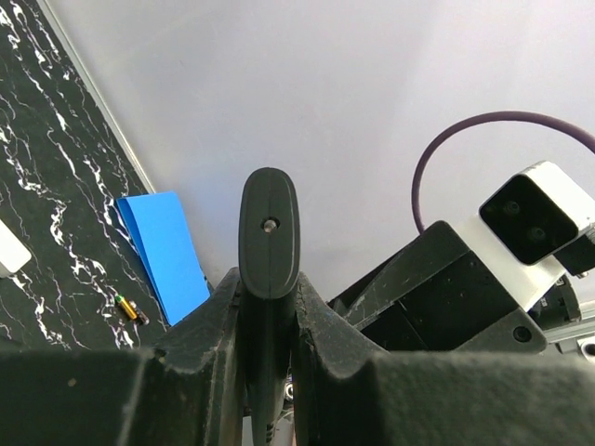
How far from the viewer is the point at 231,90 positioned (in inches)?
28.60

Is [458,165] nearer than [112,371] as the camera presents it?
No

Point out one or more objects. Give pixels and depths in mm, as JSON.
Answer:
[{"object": "black remote", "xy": [268, 228], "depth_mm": 95}]

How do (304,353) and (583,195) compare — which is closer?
(304,353)

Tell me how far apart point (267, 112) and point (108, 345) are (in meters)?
0.465

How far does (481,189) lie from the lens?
73.3cm

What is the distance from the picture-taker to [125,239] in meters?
0.631

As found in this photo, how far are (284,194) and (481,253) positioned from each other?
0.171m

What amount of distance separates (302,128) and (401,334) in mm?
559

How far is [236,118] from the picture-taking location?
0.744 meters

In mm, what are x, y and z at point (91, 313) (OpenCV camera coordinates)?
(-271, 119, 511)

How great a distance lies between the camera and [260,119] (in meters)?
0.738

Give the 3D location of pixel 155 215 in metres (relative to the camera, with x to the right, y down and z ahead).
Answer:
(-0.253, -0.014, 0.704)

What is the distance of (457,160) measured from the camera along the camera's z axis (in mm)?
719

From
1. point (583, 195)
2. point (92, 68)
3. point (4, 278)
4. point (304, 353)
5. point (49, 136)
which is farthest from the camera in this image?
point (92, 68)

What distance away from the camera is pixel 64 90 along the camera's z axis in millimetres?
624

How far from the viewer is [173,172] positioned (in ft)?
2.622

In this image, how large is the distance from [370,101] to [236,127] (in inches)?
9.69
